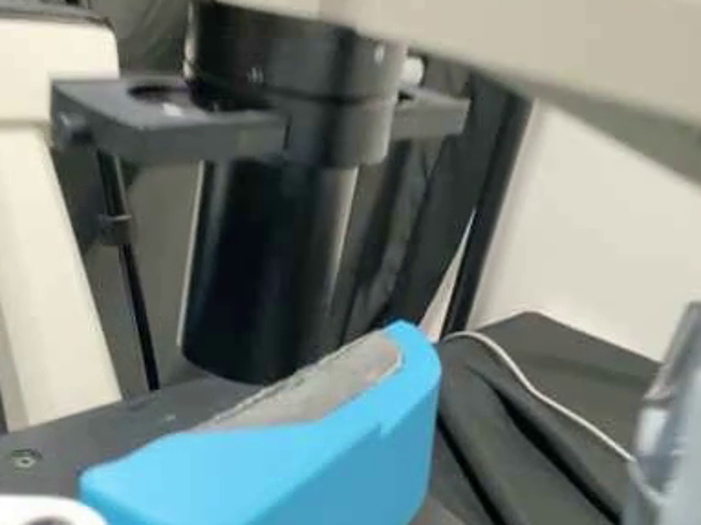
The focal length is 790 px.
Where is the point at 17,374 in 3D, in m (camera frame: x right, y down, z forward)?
(-0.150, 0.050, 0.352)

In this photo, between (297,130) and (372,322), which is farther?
(372,322)

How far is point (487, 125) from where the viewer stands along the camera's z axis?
965 millimetres

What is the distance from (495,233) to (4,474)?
30.95 inches

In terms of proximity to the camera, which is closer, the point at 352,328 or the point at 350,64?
the point at 350,64

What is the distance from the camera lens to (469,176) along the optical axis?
996mm

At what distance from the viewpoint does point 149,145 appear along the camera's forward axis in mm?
173

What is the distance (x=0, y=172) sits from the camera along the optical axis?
381mm

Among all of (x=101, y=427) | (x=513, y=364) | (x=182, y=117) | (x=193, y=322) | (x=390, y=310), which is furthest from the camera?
(x=390, y=310)

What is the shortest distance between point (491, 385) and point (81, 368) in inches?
18.22

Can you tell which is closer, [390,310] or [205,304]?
[205,304]

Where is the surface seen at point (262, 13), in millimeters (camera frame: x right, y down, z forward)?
(-21, -61, 192)

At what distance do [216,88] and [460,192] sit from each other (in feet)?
2.694

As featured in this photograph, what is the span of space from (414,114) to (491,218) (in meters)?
0.756

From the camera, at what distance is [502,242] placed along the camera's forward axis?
1.008m

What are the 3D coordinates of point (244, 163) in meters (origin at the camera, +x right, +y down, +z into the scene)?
(-0.029, -0.027, 0.212)

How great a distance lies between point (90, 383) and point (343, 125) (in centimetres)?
22.2

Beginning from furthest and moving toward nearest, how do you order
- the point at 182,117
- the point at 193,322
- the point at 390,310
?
the point at 390,310, the point at 193,322, the point at 182,117

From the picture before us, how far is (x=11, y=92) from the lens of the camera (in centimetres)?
38.8

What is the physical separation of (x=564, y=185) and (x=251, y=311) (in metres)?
0.780

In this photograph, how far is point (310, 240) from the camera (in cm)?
22.2

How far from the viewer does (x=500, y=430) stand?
0.683 m

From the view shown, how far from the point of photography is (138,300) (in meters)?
0.694
